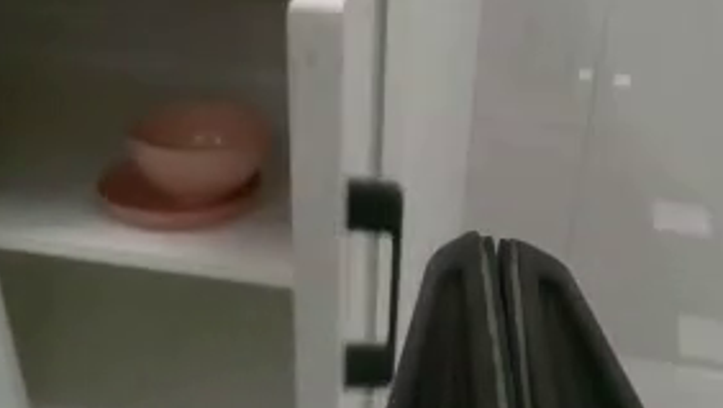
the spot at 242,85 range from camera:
1.177 m
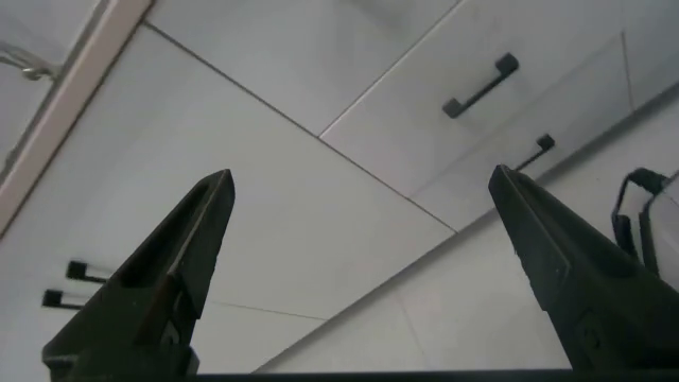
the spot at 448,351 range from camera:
0.760 m
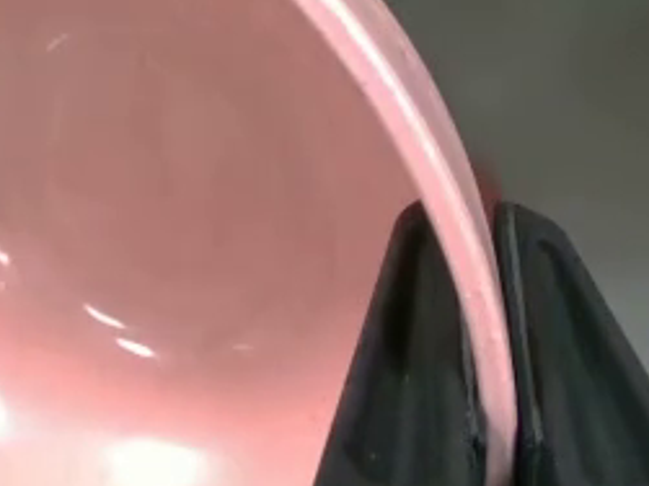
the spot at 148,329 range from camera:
0.169 m
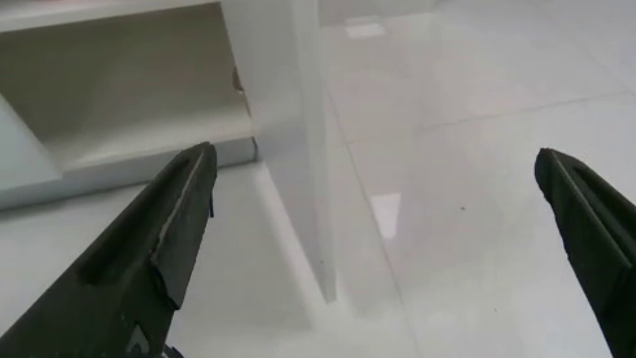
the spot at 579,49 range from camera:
1.181 m
